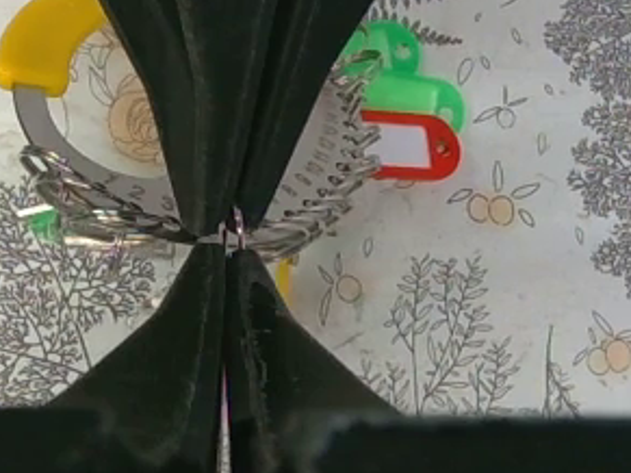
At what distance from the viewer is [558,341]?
287mm

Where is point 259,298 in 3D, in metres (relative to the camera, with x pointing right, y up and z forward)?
(-0.008, -0.008, 0.118)

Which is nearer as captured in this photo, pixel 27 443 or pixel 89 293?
pixel 27 443

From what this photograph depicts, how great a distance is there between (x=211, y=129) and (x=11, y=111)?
0.14 metres

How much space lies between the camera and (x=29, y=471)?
33 millimetres

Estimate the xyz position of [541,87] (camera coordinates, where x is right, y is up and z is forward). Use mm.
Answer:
(76, 51, 294)

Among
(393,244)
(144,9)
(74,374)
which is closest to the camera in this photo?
(144,9)

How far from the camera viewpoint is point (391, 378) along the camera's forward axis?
27.2cm

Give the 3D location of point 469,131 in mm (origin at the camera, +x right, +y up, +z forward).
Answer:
(50, 35, 286)

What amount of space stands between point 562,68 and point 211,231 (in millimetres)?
184

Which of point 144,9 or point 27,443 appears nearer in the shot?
point 27,443

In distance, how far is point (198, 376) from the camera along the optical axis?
0.09 m

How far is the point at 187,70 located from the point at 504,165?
0.572 ft

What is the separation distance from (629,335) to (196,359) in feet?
0.76

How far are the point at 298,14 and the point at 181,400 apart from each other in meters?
0.06

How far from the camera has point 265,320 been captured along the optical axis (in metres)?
0.11

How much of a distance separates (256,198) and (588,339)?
173mm

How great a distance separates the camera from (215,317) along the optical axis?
0.11 metres

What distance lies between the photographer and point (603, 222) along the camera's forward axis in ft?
0.97

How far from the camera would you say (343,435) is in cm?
3.5

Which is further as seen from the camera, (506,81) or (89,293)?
(506,81)

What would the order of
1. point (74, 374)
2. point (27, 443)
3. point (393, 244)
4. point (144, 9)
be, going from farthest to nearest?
point (393, 244) > point (74, 374) > point (144, 9) > point (27, 443)

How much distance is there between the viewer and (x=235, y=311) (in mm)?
112
